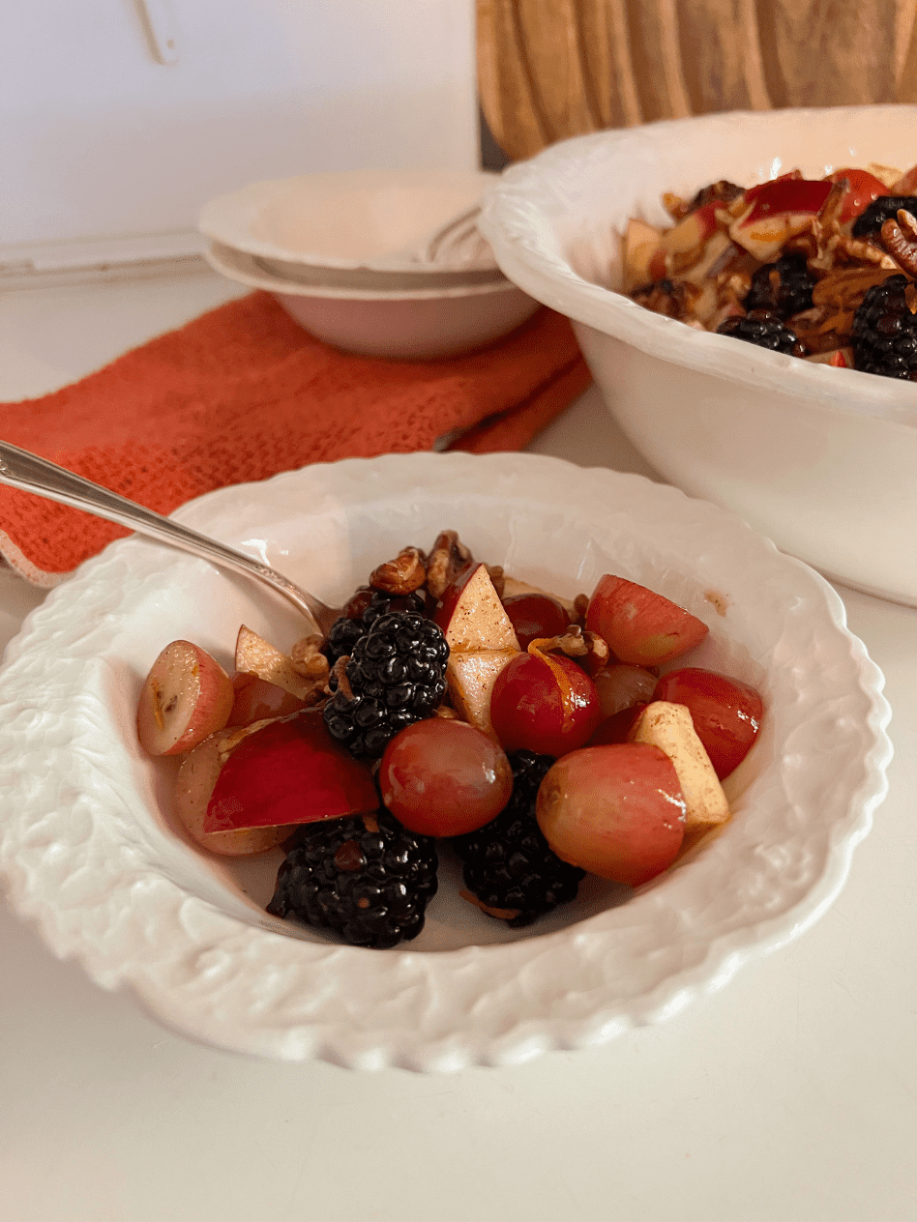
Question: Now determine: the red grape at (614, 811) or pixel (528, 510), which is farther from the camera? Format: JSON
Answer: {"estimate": "pixel (528, 510)"}

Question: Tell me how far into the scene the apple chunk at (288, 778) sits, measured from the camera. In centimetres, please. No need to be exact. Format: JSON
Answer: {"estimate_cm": 20}

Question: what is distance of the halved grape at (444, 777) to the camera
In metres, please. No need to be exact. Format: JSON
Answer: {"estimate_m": 0.19}

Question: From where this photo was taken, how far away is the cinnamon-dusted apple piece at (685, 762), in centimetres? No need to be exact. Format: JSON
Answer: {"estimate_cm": 20}

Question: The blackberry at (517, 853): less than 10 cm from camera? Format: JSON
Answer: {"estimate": false}

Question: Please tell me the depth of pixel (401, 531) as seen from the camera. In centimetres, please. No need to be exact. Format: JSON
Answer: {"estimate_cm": 26}

